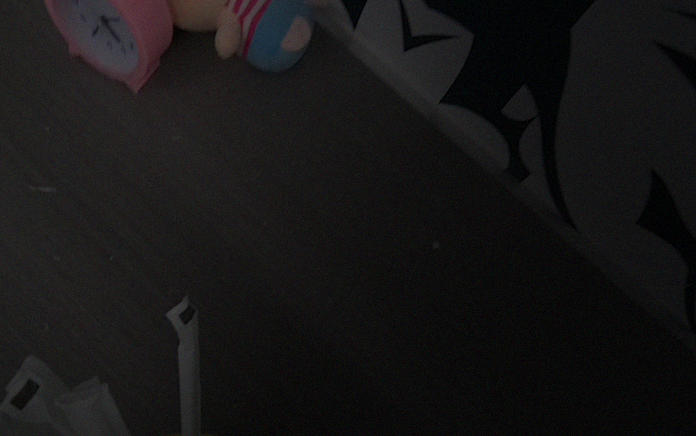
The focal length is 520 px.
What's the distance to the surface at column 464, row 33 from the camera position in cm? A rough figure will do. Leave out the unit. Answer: 52
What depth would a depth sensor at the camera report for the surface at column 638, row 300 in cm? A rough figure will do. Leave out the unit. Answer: 54
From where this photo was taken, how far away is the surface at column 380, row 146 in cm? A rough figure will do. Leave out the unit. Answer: 52
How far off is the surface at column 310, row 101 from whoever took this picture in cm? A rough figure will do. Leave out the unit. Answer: 52
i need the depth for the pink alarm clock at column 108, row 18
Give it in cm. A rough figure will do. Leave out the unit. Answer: 41
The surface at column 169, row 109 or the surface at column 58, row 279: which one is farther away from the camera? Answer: surface at column 169, row 109
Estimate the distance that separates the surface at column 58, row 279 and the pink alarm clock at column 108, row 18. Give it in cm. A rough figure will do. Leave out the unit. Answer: 20
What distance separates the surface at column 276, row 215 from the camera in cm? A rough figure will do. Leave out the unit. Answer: 46
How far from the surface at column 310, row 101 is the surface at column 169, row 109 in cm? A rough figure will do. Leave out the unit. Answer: 14
